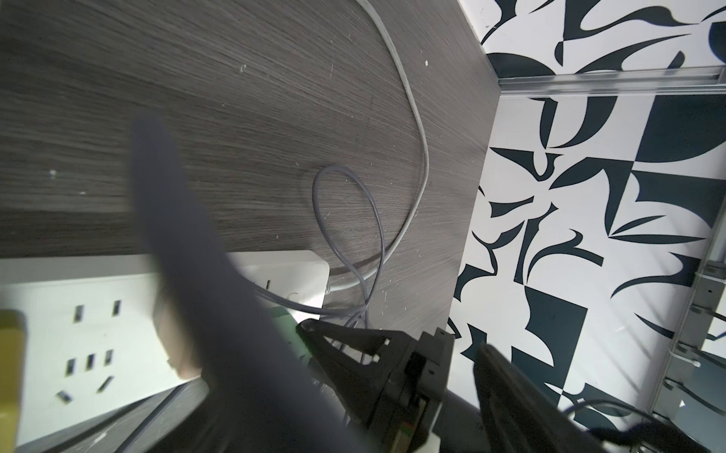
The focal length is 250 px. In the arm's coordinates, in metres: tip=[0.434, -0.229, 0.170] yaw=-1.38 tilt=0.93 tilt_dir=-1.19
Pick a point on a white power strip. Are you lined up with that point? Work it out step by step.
White power strip: at (96, 365)
Spot straight below the gripper: (206, 253)
Error right in the image ≈ -0.064 m
Error up in the image ≈ -0.024 m
Image right, in the arm's axes = (cos(yaw), sin(yaw)) = (cos(-1.38), sin(-1.38)) = (0.190, -0.982)
Image up, in the arm's axes = (-sin(yaw), cos(yaw)) = (0.982, 0.190)
Move = error right × image right + error up × image up = -0.064 × (0.190, -0.982) + (-0.024) × (0.982, 0.190) = (-0.036, 0.058) m
Target = tip + move = (0.434, -0.229) + (-0.036, 0.058) = (0.398, -0.171) m
Distance to move = √((-0.036)² + 0.058²) = 0.068 m
Lined up (within 0.02 m)? 0.068 ≥ 0.02, so no
